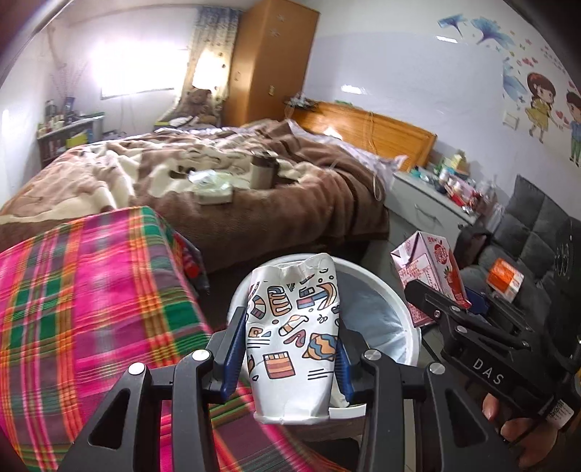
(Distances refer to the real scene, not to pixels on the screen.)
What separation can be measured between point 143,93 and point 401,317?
282.9cm

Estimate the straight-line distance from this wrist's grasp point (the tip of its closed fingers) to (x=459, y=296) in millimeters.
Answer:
141

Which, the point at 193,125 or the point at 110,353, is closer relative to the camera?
the point at 110,353

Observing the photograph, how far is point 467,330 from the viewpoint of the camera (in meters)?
0.08

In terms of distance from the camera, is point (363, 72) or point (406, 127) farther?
point (363, 72)

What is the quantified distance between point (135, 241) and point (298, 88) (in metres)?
2.19

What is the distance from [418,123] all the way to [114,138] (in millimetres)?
2728

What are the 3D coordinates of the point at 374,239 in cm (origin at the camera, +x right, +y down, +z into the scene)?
(38.7, -6.9, 95.5)

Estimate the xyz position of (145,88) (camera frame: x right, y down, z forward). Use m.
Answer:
(-1.543, -1.802, 1.528)

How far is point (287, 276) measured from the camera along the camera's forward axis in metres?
0.11

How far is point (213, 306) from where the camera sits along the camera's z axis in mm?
579

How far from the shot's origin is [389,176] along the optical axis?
86.4 centimetres

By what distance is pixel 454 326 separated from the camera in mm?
96

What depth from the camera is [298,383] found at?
0.265ft

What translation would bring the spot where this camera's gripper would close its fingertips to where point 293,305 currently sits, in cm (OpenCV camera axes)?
(0.3, -1.1, -2.7)

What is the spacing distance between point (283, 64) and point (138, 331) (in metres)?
2.26

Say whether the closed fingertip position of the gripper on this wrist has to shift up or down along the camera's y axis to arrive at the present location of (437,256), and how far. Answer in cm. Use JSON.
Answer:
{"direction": "up", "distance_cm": 3.3}

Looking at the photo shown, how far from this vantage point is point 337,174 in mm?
838

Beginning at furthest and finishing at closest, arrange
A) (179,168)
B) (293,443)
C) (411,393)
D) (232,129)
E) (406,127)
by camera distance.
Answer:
(232,129) → (406,127) → (179,168) → (293,443) → (411,393)

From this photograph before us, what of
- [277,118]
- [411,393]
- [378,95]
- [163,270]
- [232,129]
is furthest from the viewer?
[277,118]

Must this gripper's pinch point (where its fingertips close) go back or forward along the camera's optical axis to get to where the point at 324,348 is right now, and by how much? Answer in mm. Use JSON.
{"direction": "back", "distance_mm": 43}

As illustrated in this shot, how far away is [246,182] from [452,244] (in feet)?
2.61

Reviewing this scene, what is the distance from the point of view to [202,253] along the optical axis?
52.9cm

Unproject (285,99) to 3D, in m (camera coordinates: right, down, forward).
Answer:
(-0.029, -1.453, 1.729)

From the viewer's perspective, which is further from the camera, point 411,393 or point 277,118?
point 277,118

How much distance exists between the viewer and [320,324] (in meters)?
0.09

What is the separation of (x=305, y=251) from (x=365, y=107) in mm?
1291
